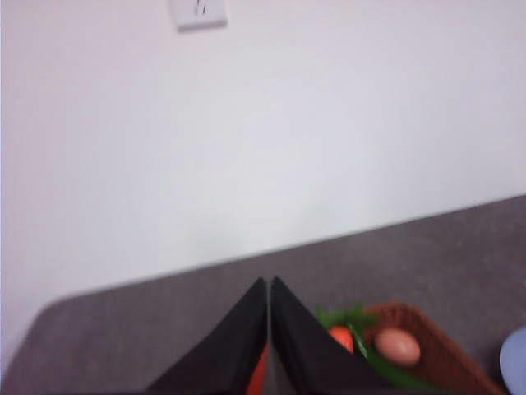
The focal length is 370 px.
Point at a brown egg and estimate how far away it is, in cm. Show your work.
Pixel: (395, 343)
Edges: (389, 360), (407, 332)
Apparent size = √((407 − 389)² + (360 − 332)²) = 33 px
Physical size ≈ 4.6 cm
Distance = focal length × physical size / apparent size = 370 × 4.6 / 33 = 51.6 cm
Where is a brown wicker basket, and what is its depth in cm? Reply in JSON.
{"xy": [445, 365], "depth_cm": 45.5}
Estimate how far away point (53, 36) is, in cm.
59.2
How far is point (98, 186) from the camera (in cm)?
68.0
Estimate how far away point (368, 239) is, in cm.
83.1
